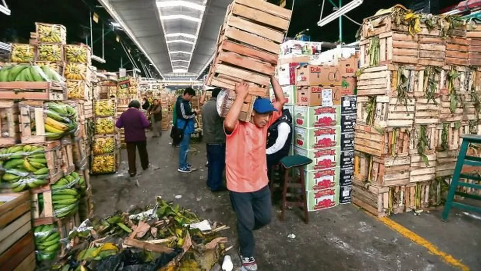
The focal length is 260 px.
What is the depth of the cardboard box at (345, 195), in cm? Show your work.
Edges: (345, 185), (345, 203)
Physical size ~ 37.7 cm
Apparent size = 203 - 185 = 18 px
Distance from the camera = focal length * physical size / apparent size = 260 * 37.7 / 18 = 544.6 cm
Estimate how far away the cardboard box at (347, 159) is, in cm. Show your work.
Edges: (347, 150), (347, 167)
Physical size ~ 34.3 cm
Apparent size = 167 - 150 = 17 px
Distance from the camera = focal length * physical size / apparent size = 260 * 34.3 / 17 = 524.6 cm
